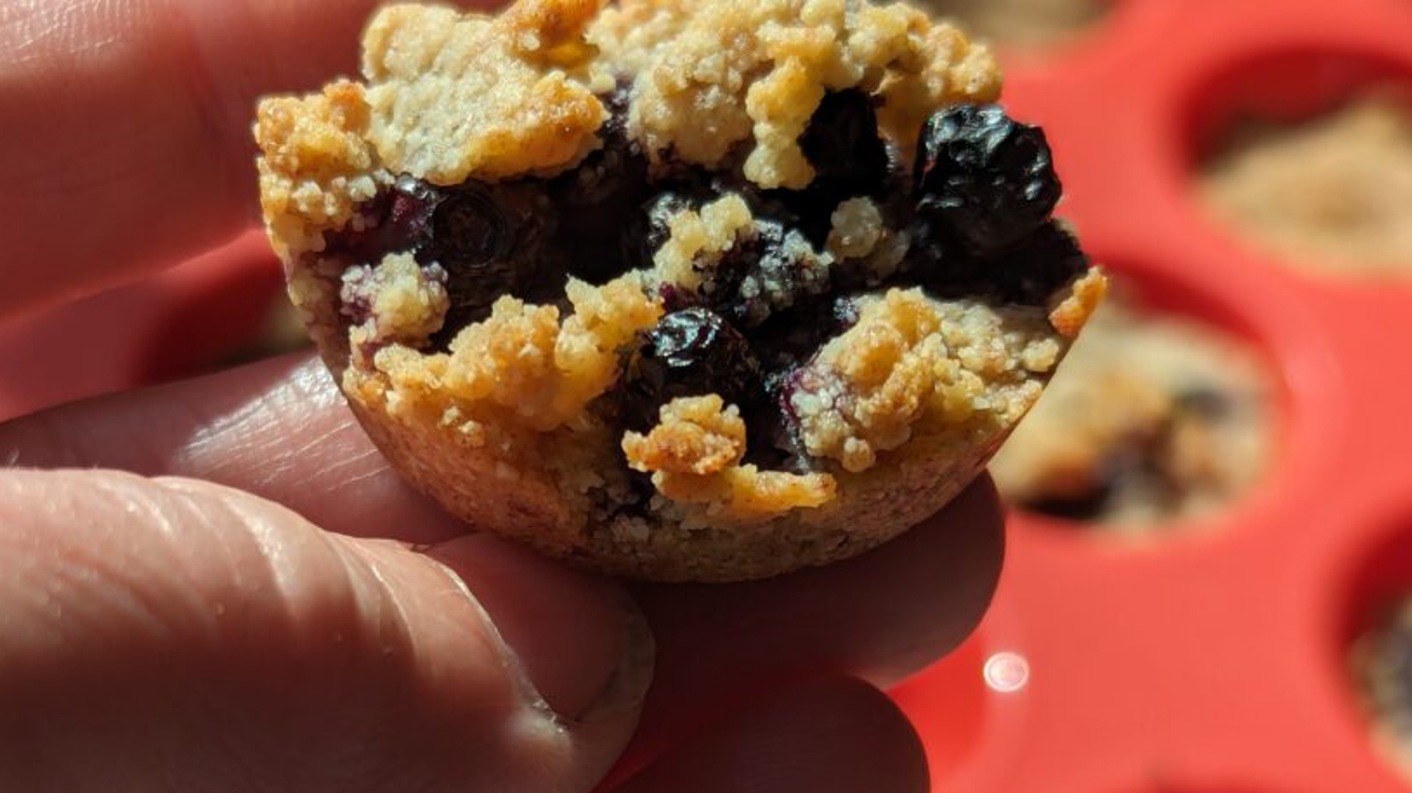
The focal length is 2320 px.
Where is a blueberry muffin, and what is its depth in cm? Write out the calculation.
Position in the image: (1142, 425)
Edge pixels: (1000, 484), (1267, 377)
Size in the image = sqrt((1267 - 1000)^2 + (484 - 377)^2) = 288 px
Real size ≈ 3.5 cm
Distance from the camera = focal length * real size / size in the image = 2320 * 3.5 / 288 = 28.2 cm
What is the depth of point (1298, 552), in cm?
26.8
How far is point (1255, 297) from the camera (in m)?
0.287
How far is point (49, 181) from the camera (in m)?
0.229
